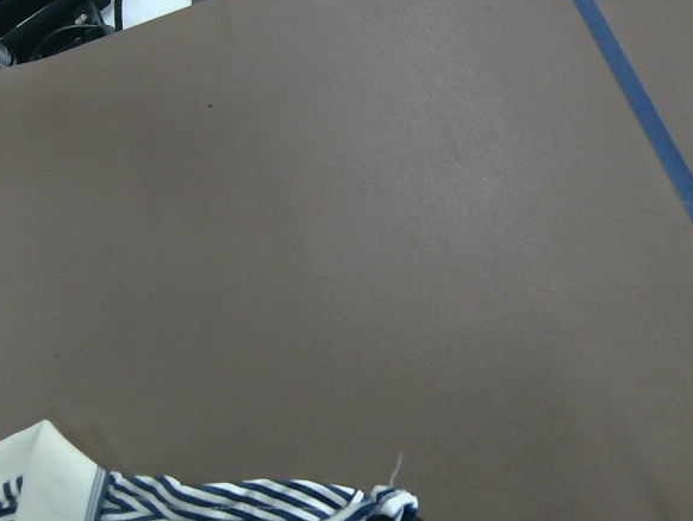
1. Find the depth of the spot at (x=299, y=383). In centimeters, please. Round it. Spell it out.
Twenty-six centimetres
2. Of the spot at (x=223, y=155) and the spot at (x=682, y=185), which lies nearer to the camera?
The spot at (x=682, y=185)
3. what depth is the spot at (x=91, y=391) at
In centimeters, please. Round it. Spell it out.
Twenty-seven centimetres
